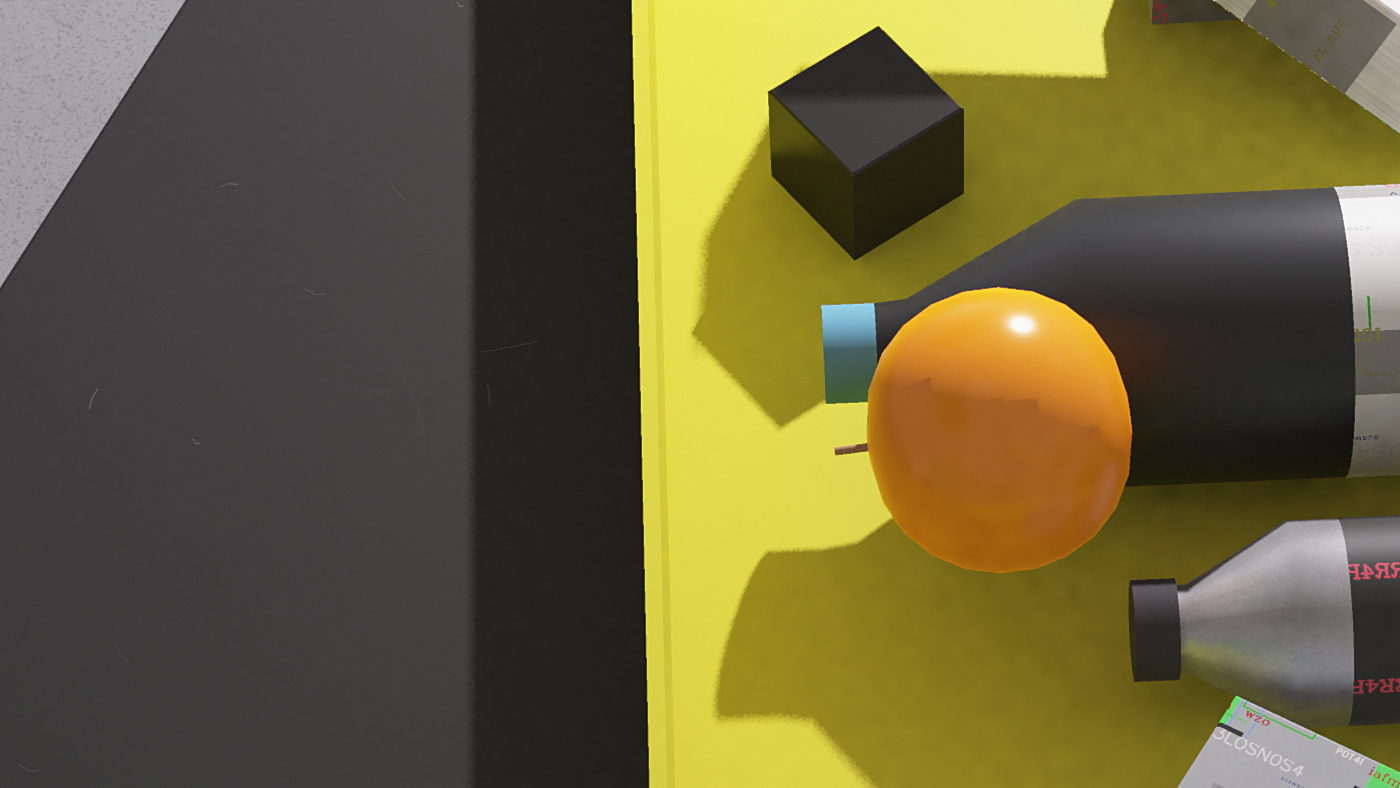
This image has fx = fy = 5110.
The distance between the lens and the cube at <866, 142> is 1.60 metres.
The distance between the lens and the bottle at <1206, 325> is 1.51 metres.
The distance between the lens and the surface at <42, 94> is 2.48 metres.
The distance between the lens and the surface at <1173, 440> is 1.52 metres.
